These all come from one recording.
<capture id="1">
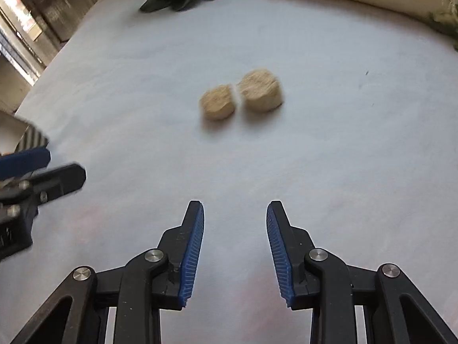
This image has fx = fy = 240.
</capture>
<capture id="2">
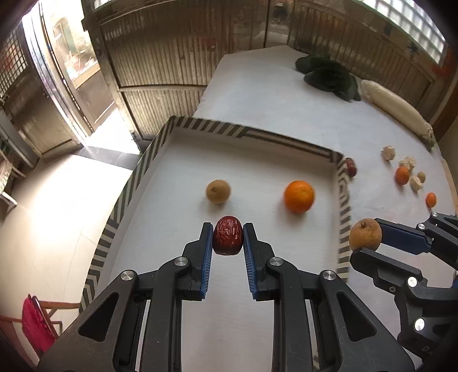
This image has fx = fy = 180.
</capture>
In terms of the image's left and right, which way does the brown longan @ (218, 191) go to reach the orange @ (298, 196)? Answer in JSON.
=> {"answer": "right"}
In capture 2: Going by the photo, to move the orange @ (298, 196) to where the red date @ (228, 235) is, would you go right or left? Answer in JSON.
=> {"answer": "left"}
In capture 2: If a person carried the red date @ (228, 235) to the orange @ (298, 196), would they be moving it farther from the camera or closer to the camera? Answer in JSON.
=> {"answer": "farther"}
